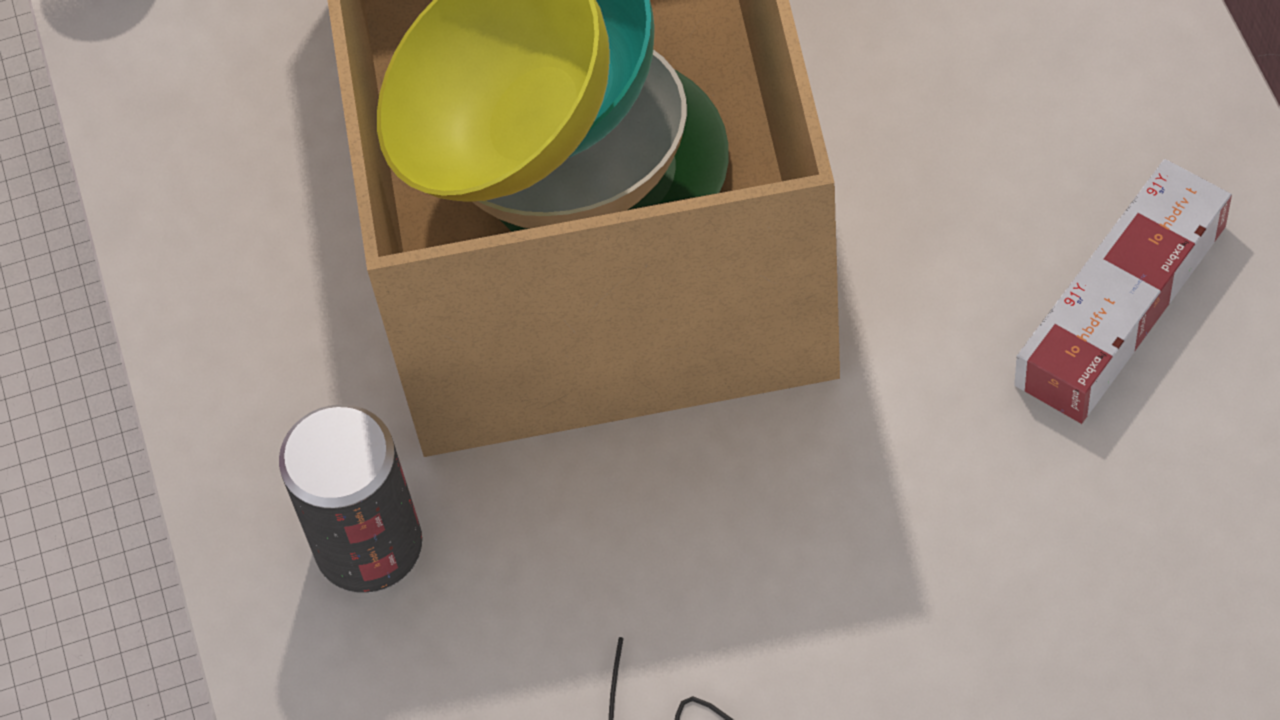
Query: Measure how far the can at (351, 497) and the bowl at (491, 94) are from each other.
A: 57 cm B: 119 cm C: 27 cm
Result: C
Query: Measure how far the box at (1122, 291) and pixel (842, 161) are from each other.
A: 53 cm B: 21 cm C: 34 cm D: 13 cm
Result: B
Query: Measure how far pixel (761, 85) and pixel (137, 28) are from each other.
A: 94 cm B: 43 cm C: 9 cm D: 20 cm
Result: B
